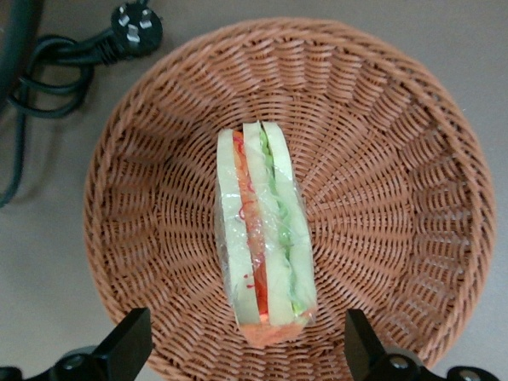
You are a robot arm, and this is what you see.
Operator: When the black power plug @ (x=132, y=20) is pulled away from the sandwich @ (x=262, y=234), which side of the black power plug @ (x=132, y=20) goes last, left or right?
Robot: Right.
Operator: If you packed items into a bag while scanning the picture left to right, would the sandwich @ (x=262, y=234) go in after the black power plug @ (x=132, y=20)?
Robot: Yes.
